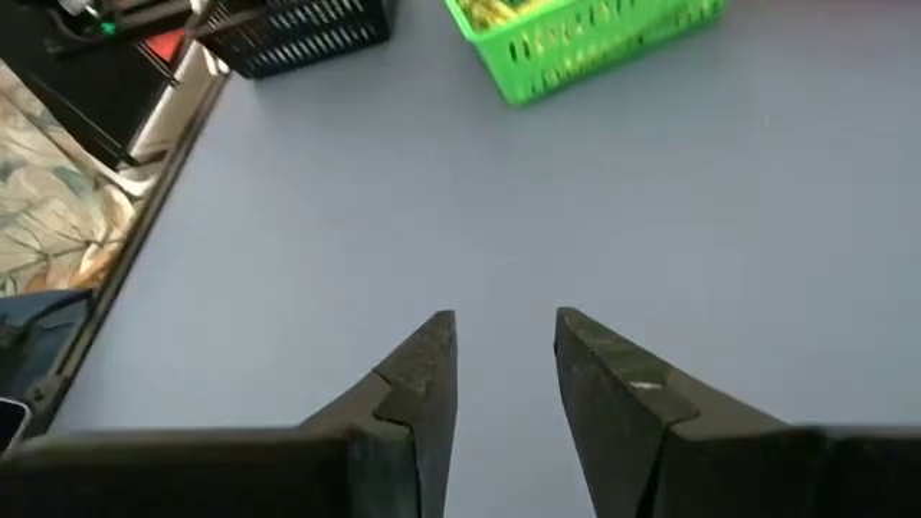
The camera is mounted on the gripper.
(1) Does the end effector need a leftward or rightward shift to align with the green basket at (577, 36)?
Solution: Right.
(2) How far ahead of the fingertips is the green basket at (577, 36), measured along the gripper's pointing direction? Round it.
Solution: Approx. 16 cm.
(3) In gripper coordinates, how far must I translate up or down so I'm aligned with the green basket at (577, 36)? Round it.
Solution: 8 cm up.
